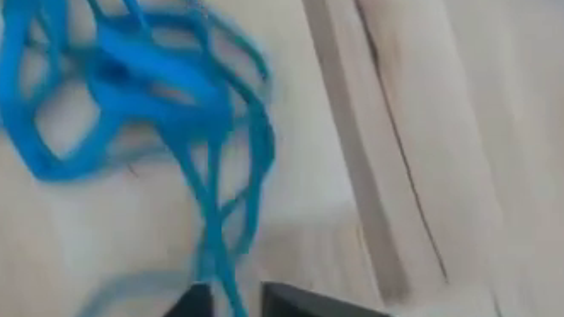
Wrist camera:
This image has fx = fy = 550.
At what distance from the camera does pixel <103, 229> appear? Maybe 15.6 cm.
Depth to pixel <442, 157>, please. 18.2 cm.
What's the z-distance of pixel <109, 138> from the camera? Roughly 15.8 cm.
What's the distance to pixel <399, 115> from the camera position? Around 18.1 cm.
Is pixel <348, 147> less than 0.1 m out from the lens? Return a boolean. false
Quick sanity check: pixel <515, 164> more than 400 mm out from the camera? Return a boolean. false
